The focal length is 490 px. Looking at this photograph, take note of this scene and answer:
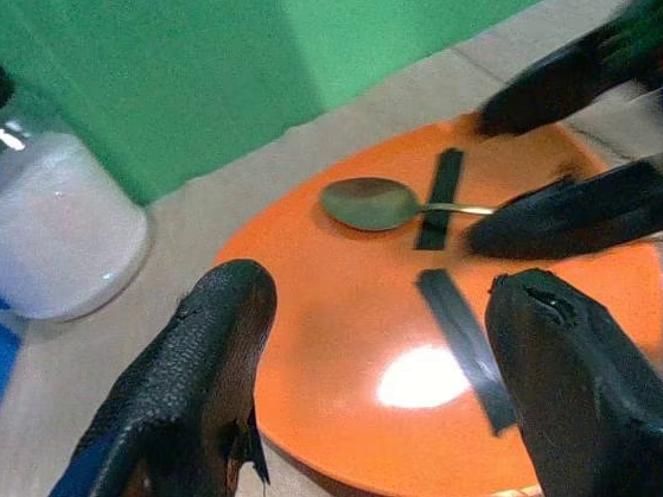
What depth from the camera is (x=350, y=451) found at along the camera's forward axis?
7.93 inches

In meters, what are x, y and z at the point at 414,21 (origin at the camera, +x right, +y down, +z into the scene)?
(0.069, -0.187, 0.397)

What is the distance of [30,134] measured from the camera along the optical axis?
0.296 metres

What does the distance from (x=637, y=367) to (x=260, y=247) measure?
0.259 metres

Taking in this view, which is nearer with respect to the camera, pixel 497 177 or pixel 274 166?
pixel 497 177

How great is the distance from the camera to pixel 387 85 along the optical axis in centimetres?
41.3

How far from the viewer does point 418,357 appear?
0.223 metres

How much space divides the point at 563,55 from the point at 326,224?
0.166m

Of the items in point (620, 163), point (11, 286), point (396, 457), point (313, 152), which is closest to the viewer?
point (396, 457)

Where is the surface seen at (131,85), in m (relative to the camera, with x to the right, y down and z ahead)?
(-0.148, -0.120, 0.358)

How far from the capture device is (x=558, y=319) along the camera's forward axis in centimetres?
7.7

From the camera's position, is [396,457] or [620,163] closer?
[396,457]

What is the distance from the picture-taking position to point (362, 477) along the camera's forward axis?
0.190m

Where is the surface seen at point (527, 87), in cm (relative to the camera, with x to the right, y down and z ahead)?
(8.3, -6.8, 20.2)

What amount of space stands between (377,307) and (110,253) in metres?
0.197

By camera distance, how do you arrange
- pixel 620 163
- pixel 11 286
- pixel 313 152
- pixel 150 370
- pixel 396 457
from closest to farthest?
pixel 150 370 → pixel 396 457 → pixel 620 163 → pixel 11 286 → pixel 313 152

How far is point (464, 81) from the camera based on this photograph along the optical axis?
0.375 metres

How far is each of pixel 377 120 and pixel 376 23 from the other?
0.080 m

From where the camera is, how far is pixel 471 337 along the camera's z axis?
8.62 inches

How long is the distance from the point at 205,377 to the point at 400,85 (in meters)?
0.380

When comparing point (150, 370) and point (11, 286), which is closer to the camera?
point (150, 370)

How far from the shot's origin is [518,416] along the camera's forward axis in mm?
90

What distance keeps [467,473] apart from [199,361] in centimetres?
14.4
